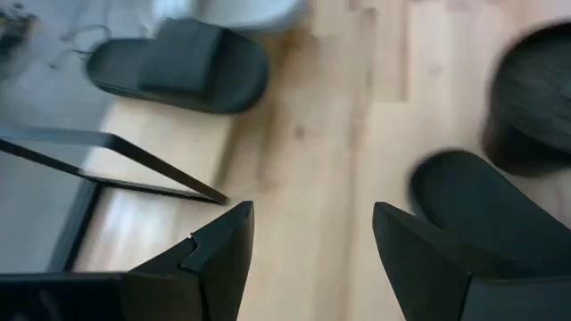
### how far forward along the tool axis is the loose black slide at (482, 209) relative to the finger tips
14.5 cm

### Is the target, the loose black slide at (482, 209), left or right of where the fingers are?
right

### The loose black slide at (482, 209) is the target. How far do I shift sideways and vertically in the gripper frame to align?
17.4 cm to the right / 8.0 cm down

